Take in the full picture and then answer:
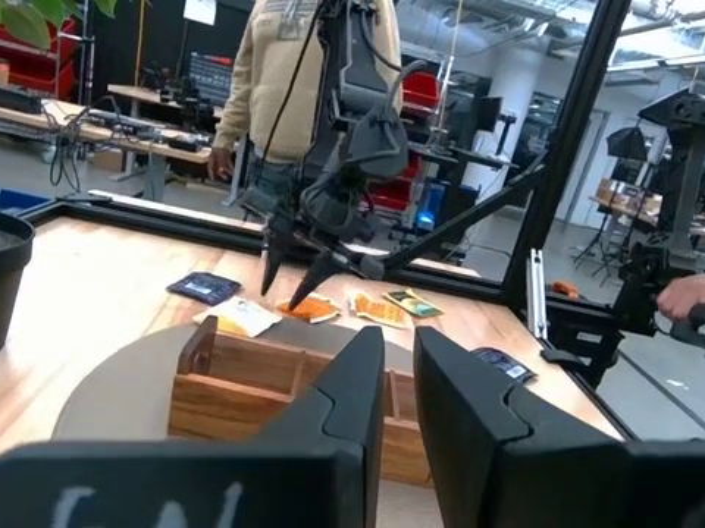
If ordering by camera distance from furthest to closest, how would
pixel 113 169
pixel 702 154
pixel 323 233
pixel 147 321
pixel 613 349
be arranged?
pixel 113 169 → pixel 613 349 → pixel 702 154 → pixel 323 233 → pixel 147 321

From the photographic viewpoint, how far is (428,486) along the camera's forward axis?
0.350 metres

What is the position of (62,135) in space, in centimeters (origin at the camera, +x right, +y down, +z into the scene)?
(-111.5, -49.3, 182.5)

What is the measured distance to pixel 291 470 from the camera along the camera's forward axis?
3.5 cm

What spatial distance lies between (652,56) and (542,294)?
5107mm

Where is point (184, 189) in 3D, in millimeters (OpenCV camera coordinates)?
(-1303, -574, 3694)

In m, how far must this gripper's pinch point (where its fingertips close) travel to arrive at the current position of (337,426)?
0.048

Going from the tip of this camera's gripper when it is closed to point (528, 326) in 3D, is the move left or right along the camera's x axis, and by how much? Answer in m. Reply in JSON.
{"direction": "right", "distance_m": 0.262}

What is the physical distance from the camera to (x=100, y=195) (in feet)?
2.578

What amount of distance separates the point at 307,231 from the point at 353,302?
0.156m

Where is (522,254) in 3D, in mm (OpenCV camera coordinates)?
(278, -16, 777)

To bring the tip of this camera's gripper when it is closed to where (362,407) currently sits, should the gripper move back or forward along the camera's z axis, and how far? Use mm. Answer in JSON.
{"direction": "back", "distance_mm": 41}

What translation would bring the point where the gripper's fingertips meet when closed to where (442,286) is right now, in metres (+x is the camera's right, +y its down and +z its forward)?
(0.139, 0.018, 0.682)

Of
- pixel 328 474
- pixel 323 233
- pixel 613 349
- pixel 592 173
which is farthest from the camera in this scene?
pixel 592 173

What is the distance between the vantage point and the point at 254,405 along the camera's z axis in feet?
1.100

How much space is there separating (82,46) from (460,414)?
4560 millimetres

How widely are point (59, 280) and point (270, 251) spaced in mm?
235

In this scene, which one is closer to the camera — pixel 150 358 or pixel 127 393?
pixel 127 393

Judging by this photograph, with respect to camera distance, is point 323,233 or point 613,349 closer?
point 323,233

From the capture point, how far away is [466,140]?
14.206ft

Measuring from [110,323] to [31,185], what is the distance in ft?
10.378

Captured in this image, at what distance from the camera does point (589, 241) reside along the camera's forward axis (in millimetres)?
4729

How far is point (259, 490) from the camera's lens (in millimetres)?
35

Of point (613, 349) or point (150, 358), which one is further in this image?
point (613, 349)

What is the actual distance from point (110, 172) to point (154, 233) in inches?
132.42

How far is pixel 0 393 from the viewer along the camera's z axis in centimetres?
34.1

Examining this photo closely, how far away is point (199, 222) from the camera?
78.1 cm
